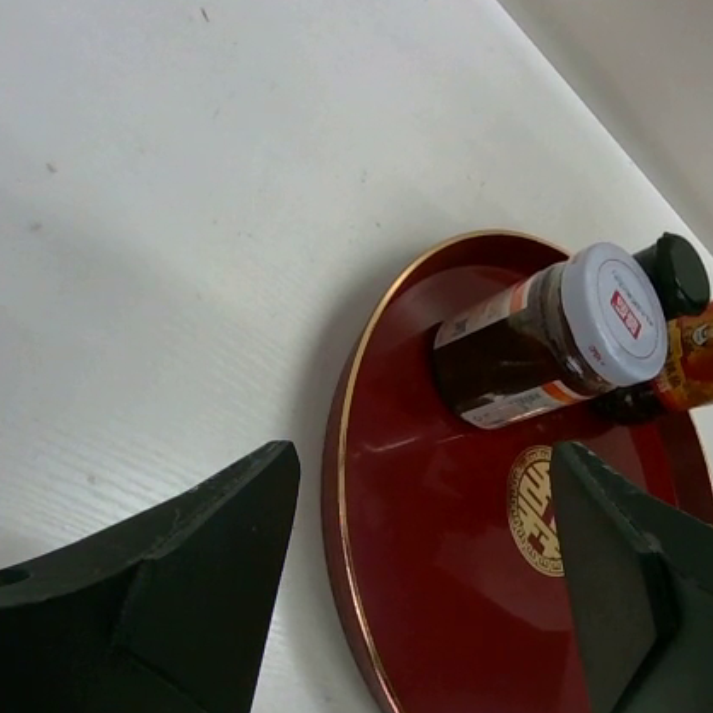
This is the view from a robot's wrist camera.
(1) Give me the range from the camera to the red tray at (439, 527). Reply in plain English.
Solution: Seen from the camera, the red tray at (439, 527) lies at a depth of 30.2 centimetres.
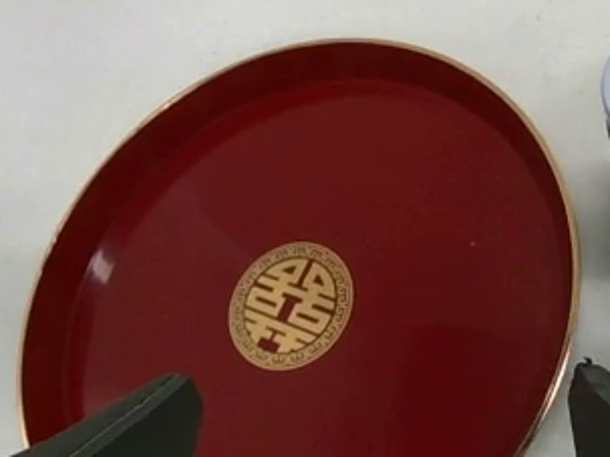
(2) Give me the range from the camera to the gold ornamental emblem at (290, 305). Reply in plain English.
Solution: Seen from the camera, the gold ornamental emblem at (290, 305) lies at a depth of 41.0 centimetres.
